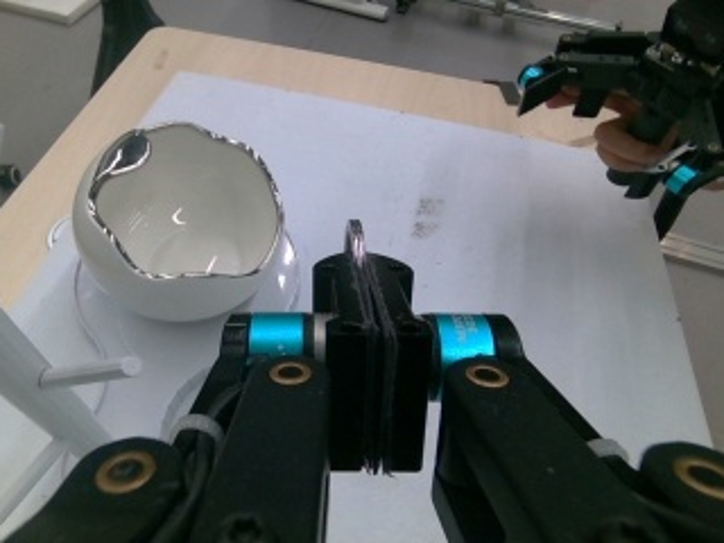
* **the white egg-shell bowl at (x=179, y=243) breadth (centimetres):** 13.2
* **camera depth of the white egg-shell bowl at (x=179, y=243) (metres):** 0.363
